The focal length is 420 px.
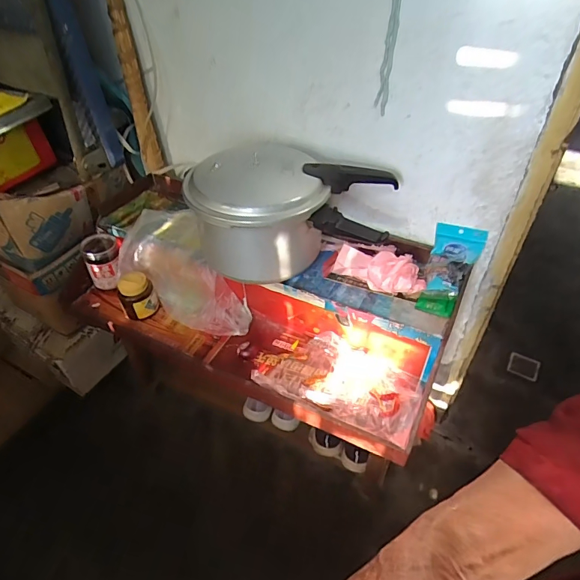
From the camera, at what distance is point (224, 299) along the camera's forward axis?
3.245 ft

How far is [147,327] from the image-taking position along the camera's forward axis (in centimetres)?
99.0

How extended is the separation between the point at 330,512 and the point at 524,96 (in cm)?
110.1

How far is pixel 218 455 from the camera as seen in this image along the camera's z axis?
1222 millimetres

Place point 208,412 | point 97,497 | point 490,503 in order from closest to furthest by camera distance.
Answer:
point 490,503, point 97,497, point 208,412

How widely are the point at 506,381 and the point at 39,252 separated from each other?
1452mm

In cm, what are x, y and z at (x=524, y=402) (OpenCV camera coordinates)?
(75.6, 36.1, 135.1)

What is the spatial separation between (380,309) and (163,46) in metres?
0.837

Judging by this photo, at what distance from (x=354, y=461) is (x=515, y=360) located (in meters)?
0.696

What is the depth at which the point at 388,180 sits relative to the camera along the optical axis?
81.0 centimetres

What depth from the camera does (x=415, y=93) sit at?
0.756 metres

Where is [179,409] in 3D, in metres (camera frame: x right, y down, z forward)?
(-0.332, 0.359, 1.261)

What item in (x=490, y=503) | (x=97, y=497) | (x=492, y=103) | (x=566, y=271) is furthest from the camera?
(x=566, y=271)

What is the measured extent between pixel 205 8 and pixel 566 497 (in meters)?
0.990

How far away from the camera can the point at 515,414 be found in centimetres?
131.7

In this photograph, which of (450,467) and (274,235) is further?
(450,467)

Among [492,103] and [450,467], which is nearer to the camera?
[492,103]

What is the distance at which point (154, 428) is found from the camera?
1.229 m

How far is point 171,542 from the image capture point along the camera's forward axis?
3.610 ft

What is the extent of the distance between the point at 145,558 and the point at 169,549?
0.061 m

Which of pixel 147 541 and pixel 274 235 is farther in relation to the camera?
pixel 147 541

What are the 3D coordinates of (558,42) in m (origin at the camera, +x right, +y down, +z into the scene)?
(0.387, -0.357, 0.605)

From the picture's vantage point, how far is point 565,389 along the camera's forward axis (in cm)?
139.2
